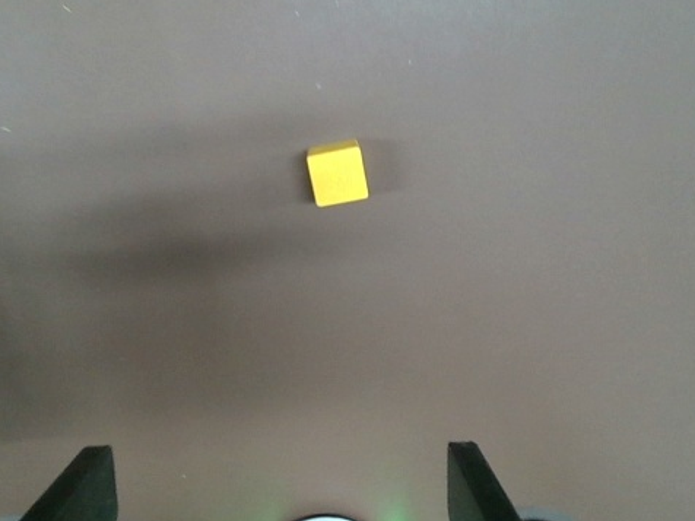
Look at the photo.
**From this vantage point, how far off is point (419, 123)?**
About 21.8 inches.

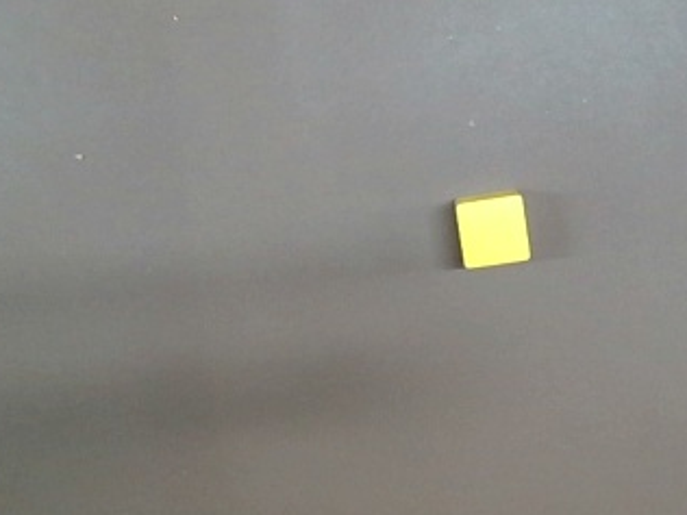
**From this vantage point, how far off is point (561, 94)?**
About 25.2 inches.

